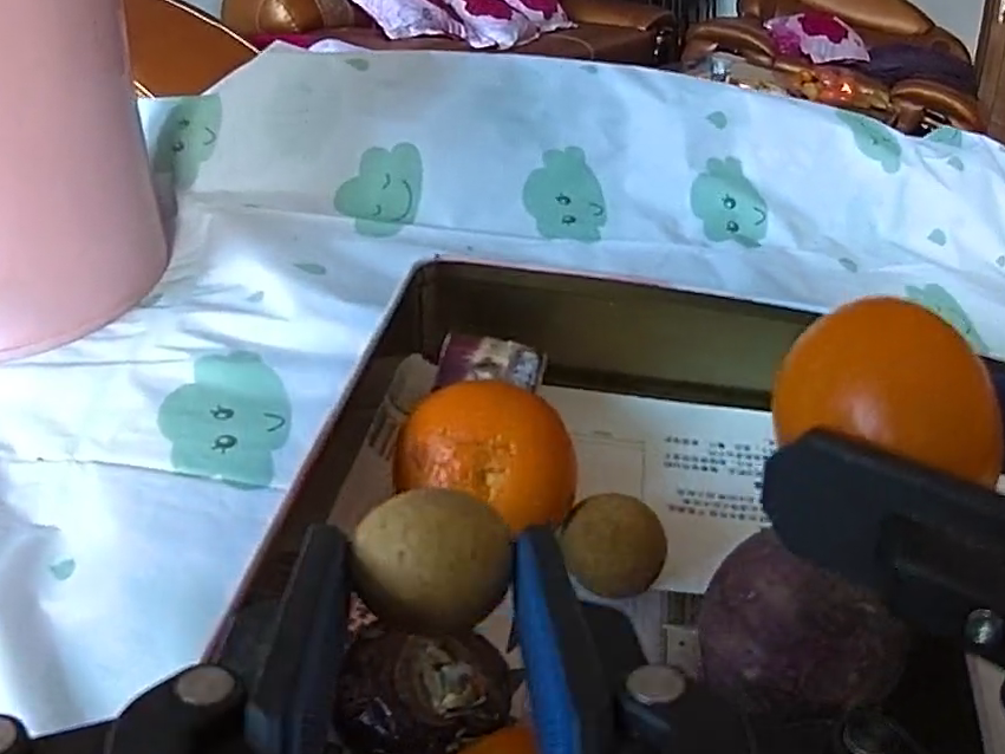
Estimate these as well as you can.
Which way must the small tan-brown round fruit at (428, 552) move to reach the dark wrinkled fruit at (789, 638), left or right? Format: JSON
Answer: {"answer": "right"}
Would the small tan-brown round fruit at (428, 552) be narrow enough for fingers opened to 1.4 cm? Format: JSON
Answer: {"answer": false}
